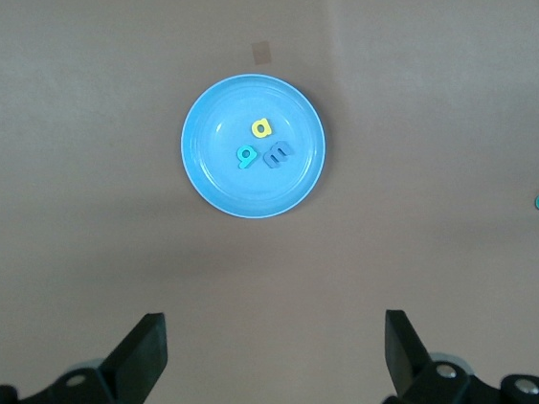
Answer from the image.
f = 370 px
blue plate position in the image	(207,175)
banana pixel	no banana in view
